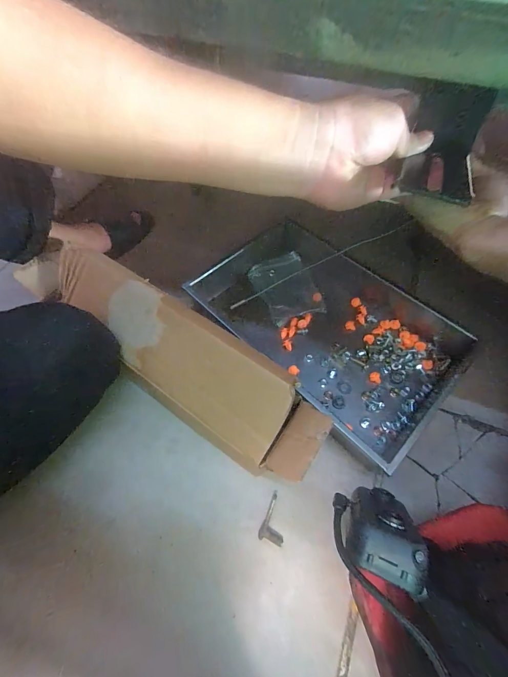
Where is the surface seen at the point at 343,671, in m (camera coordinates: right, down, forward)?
(0.094, 0.351, 0.316)

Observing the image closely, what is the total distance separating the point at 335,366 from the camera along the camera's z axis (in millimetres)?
504

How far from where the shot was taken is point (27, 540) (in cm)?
37.0

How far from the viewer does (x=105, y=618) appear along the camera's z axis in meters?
0.346

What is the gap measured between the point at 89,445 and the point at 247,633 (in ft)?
1.011

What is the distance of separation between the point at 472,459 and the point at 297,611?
308 mm

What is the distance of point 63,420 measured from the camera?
441mm

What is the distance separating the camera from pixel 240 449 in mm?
374

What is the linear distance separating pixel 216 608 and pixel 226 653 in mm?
40

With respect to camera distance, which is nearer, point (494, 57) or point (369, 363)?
point (494, 57)

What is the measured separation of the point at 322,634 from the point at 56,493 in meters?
0.367

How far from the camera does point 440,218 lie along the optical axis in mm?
268

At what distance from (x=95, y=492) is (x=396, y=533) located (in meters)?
0.386

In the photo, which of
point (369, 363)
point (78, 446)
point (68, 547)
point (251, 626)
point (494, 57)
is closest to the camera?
point (494, 57)

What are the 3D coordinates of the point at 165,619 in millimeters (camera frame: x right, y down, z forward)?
(-104, 327, 349)

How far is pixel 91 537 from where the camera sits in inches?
15.11

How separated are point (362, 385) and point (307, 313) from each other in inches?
6.22

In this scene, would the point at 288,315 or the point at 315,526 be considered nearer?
the point at 315,526

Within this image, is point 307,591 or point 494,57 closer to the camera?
point 494,57

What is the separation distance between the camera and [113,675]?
327 mm

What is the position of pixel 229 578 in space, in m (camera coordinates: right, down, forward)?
(-0.030, 0.291, 0.364)

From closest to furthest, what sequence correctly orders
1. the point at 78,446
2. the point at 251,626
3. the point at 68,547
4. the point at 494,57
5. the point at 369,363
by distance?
the point at 494,57, the point at 251,626, the point at 68,547, the point at 78,446, the point at 369,363

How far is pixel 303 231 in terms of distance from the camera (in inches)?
23.72
